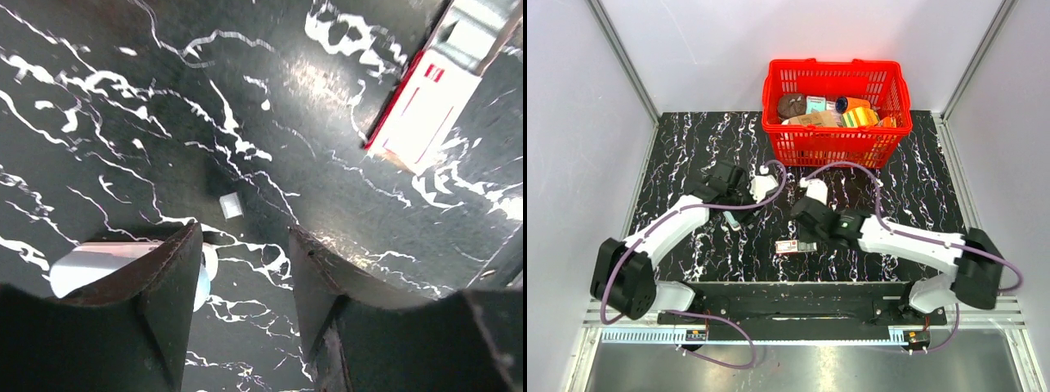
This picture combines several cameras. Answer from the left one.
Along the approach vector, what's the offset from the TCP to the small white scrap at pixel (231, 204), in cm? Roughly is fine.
Approximately 6 cm
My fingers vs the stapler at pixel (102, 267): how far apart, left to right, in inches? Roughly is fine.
4 in to the left
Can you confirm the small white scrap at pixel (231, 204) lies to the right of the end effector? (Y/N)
N
